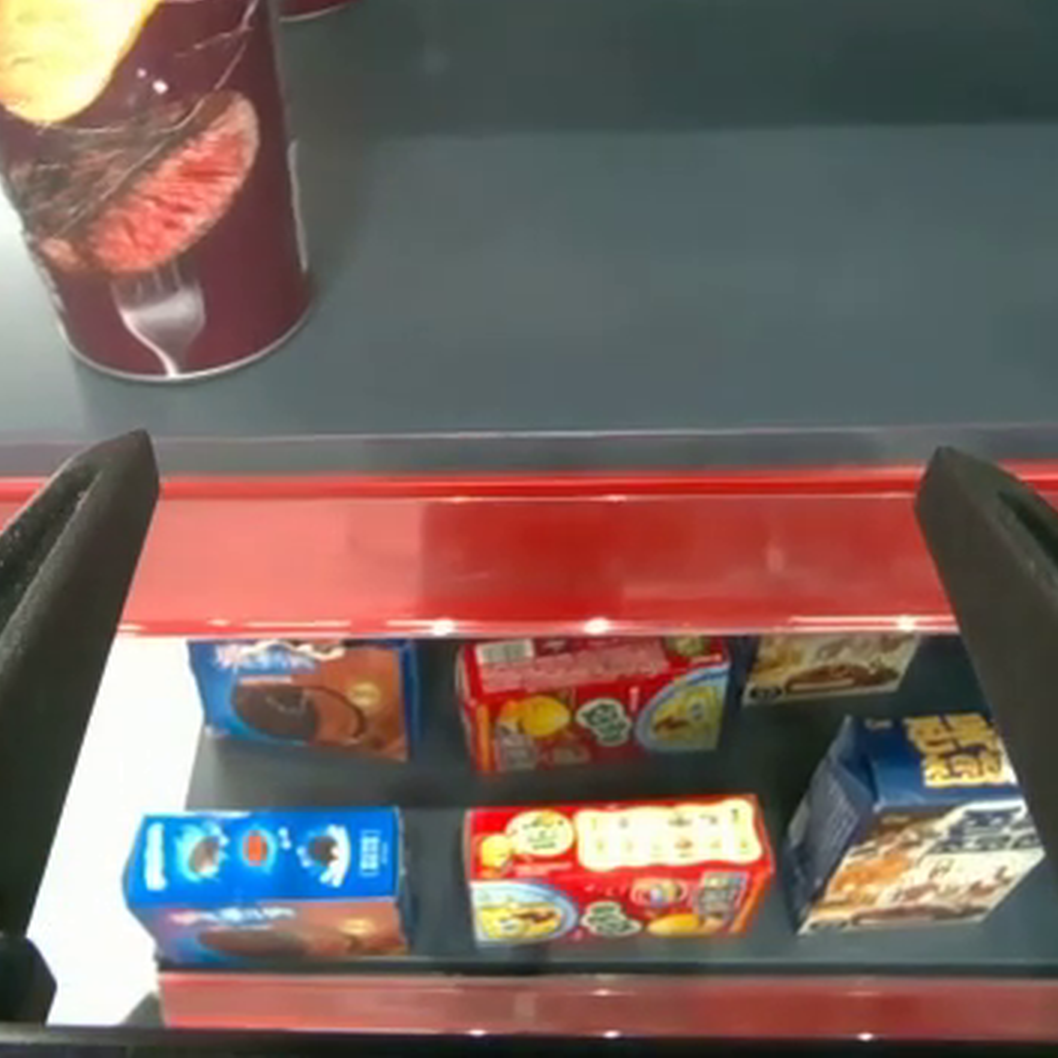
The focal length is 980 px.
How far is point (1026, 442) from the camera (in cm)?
21.9
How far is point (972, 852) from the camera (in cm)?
47.0
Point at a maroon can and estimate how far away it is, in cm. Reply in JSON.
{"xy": [115, 67], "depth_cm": 18.8}
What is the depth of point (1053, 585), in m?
0.098
